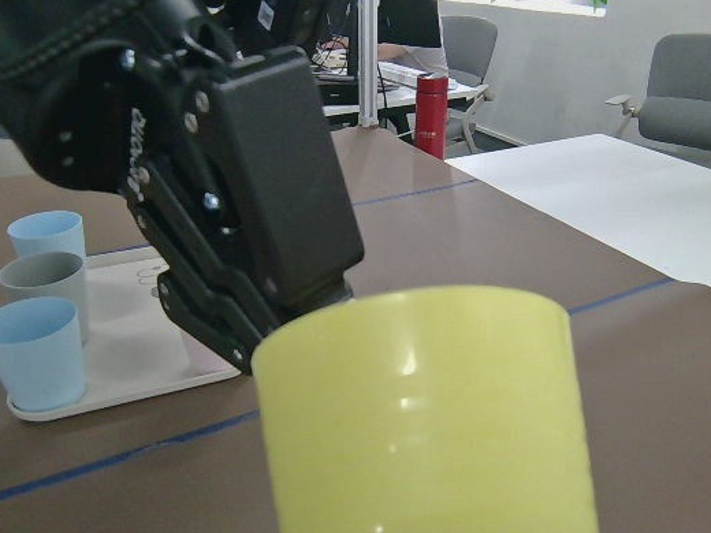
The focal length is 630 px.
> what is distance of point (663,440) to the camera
around 20.3 in
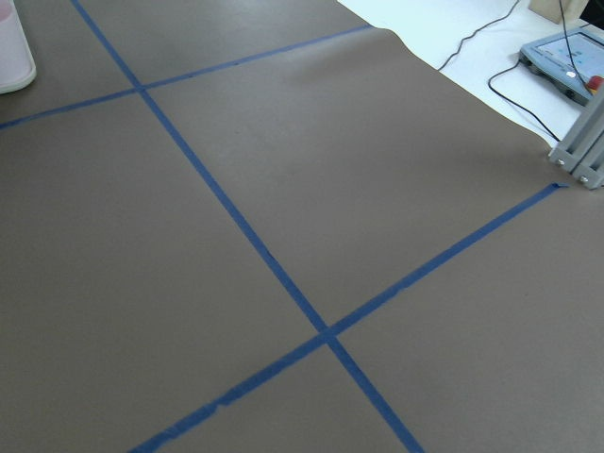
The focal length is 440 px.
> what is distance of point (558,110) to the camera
around 32.0 in
